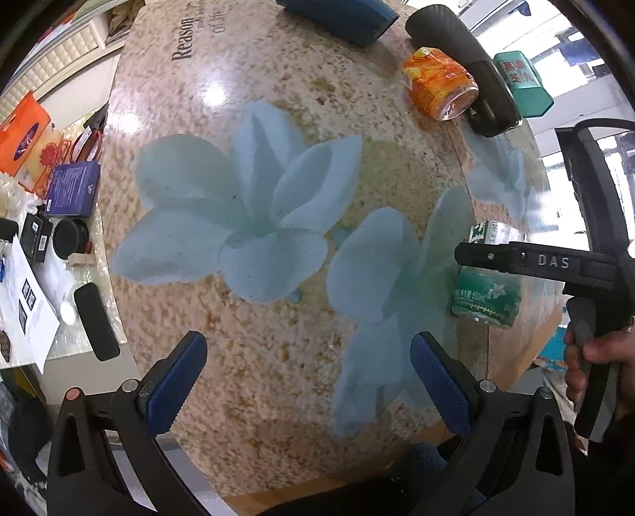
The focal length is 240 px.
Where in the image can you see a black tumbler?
[472, 71]

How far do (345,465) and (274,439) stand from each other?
8.2 cm

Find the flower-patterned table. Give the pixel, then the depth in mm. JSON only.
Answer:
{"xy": [246, 222], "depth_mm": 156}

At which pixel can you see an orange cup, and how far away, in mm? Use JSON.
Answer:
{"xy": [441, 85], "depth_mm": 144}

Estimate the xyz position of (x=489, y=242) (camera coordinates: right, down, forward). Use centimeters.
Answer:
(14.8, -1.8, 16.4)

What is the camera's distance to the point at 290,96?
0.534ft

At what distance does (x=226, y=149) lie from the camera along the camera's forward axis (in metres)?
0.152

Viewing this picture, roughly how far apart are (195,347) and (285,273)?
8.2 centimetres

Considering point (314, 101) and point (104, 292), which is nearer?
point (104, 292)

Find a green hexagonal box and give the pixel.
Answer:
[521,83]

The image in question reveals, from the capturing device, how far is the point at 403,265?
0.184 m

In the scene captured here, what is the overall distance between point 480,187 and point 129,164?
0.332m

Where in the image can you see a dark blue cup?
[341, 15]

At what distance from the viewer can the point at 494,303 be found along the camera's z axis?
0.150 m

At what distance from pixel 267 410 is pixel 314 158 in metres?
0.191

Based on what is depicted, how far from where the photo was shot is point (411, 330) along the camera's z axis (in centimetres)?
18.6

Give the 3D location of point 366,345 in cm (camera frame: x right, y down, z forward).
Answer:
(4.2, 6.2, 17.6)

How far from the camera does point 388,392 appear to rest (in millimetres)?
182

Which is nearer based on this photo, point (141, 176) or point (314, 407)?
point (141, 176)

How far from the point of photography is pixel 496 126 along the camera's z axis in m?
0.180

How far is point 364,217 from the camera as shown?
176 mm
